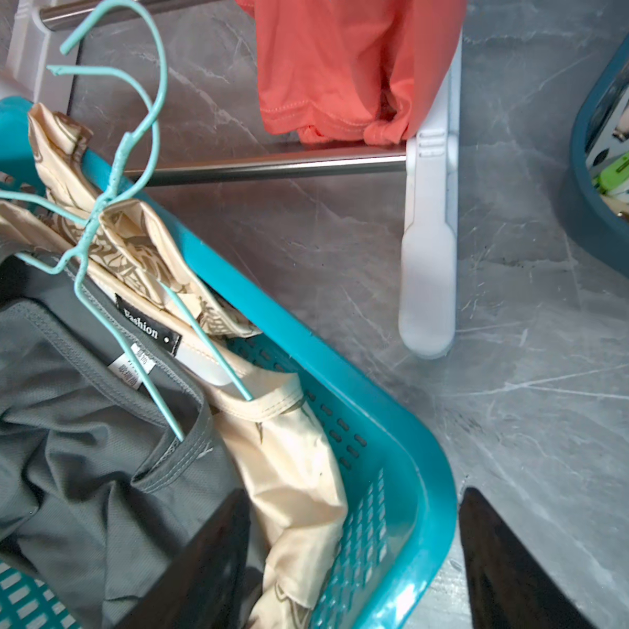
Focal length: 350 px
**For this image, determine the depth of the teal basket seen at 308,349. (Unit: millimetres) No need to be exact.**
156 millimetres

**Tell me whether the teal basket seen at 308,349 is left or right of the end effector.**
Left

